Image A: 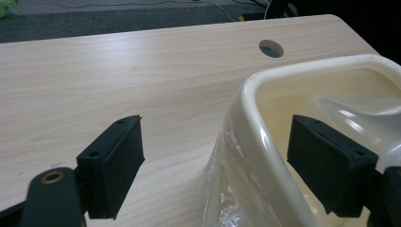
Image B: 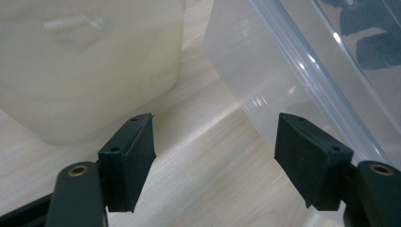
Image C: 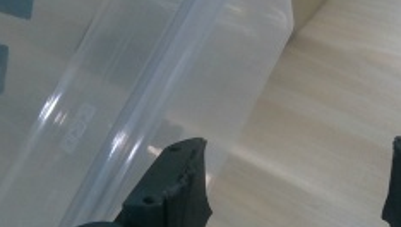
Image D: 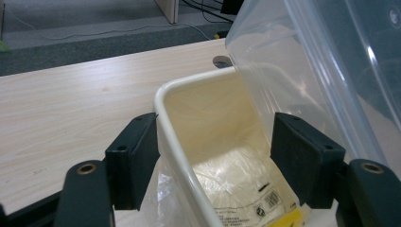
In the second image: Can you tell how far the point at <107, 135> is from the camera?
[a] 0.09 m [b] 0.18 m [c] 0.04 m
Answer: b
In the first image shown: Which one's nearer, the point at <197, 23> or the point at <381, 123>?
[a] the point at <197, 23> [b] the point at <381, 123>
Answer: b
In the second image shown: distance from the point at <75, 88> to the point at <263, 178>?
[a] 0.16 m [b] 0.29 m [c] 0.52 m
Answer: a
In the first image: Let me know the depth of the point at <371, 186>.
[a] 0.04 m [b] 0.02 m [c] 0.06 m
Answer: c
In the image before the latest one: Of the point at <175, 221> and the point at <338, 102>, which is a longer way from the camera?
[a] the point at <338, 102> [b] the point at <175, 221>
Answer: a
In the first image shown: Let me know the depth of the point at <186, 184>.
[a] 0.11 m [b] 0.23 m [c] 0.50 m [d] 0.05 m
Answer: b
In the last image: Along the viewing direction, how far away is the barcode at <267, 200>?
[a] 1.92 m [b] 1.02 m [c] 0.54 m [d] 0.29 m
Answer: d
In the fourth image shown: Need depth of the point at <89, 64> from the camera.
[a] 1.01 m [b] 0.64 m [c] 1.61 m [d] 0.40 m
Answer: d
